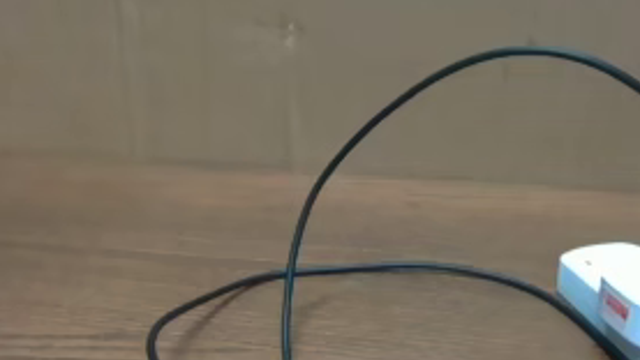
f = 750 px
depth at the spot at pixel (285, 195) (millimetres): 616
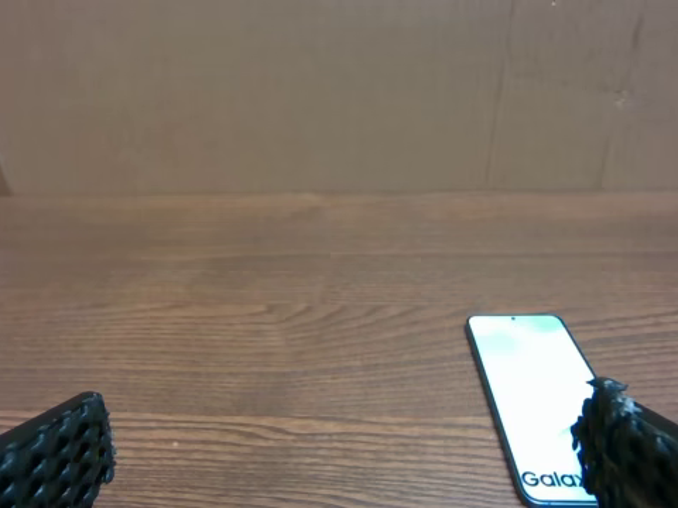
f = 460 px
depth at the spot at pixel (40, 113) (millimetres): 581
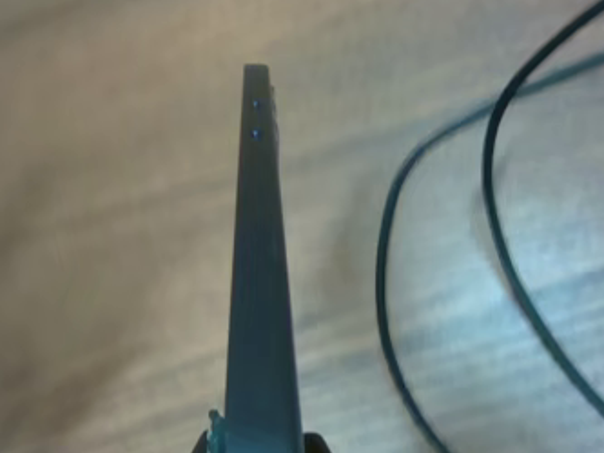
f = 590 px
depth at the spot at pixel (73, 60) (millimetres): 422
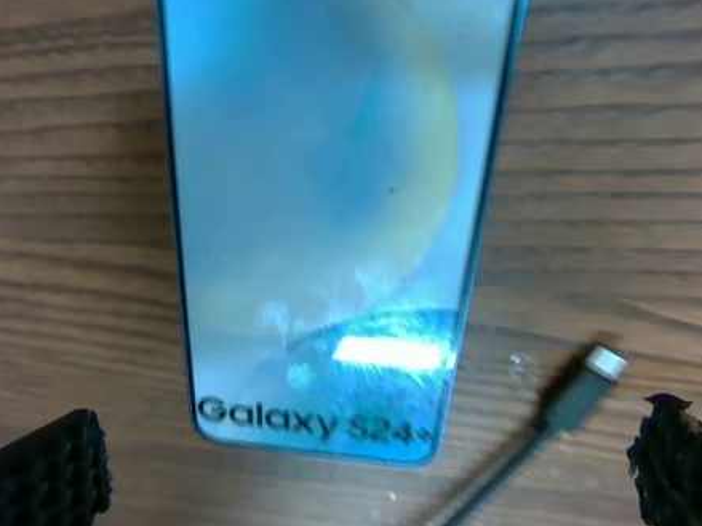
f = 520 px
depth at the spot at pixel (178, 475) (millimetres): 181
